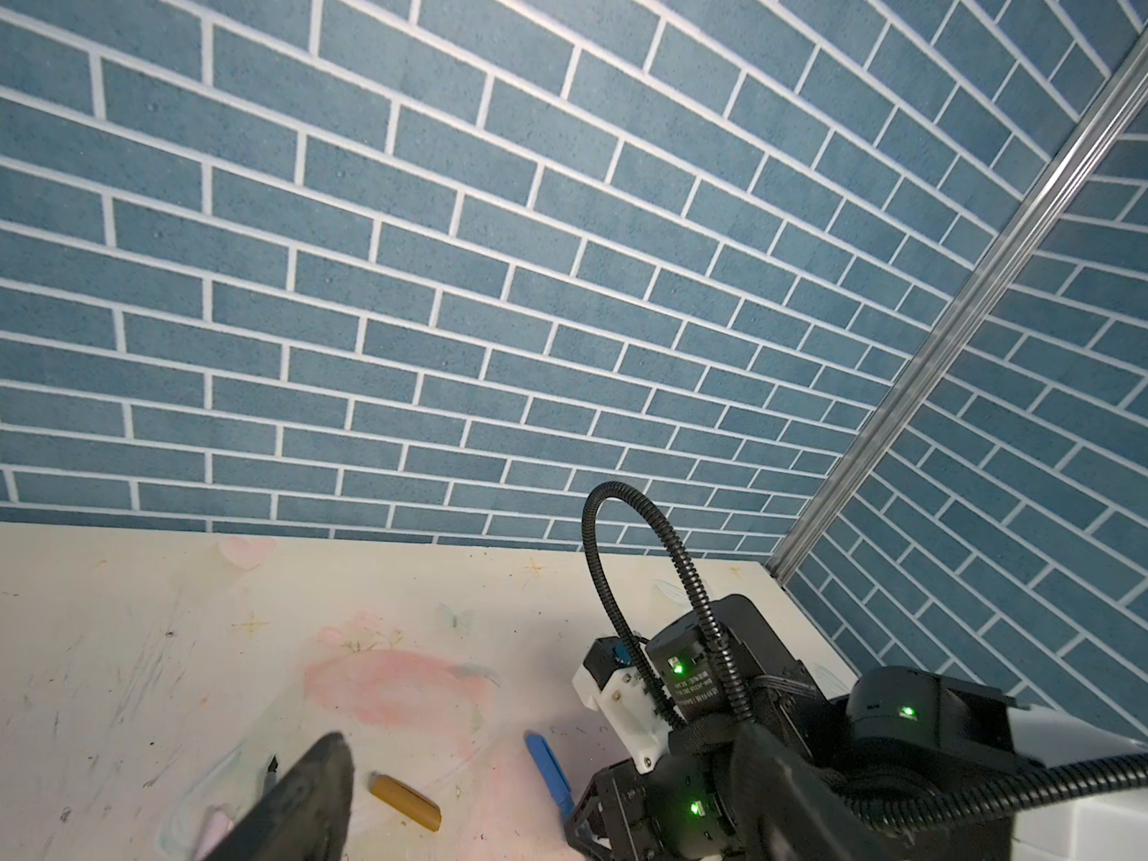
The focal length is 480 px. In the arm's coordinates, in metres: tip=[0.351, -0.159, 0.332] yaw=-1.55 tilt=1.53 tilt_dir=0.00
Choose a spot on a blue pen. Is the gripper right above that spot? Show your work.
Blue pen: pixel (536, 742)
Going straight down, the gripper lands: below the picture
Gap right in the picture ≈ 0.115 m
Gap up in the picture ≈ 0.216 m
Picture right, in the arm's axes = (cos(yaw), sin(yaw)) = (cos(-1.55), sin(-1.55)) = (0.021, -1.000)
Picture up, in the arm's axes = (-sin(yaw), cos(yaw)) = (1.000, 0.021)
Move = gap right × picture right + gap up × picture up = 0.115 × (0.021, -1.000) + 0.216 × (1.000, 0.021) = (0.218, -0.110) m
New position = tip + move = (0.351, -0.159) + (0.218, -0.110) = (0.569, -0.269) m
Length of the move = √(0.218² + (-0.110)²) = 0.244 m
Lined up (within 0.02 m)? 0.244 ≥ 0.02, so no
